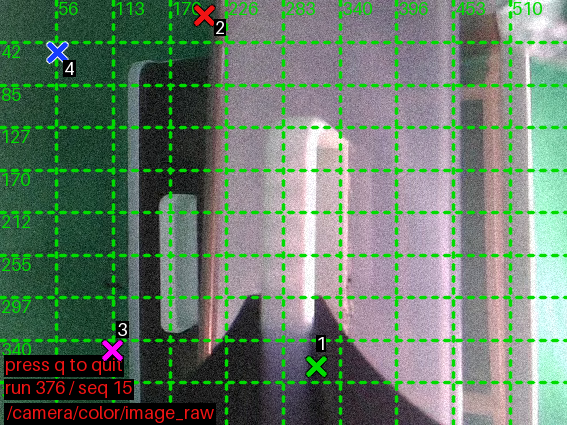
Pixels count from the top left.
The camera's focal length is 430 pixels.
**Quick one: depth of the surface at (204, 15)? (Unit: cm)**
49.8

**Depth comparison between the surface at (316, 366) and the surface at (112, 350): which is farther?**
surface at (112, 350)

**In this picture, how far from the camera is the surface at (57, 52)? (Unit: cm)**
31.9

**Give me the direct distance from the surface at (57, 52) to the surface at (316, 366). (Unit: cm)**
32.1

